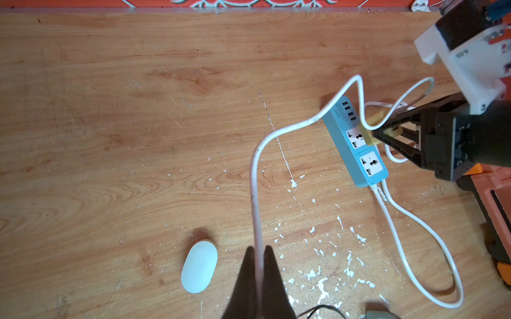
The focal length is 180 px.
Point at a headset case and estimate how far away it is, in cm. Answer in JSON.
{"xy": [200, 266], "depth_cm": 23.8}
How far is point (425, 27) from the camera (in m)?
0.486
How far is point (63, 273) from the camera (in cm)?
23.5
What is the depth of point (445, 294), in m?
0.307
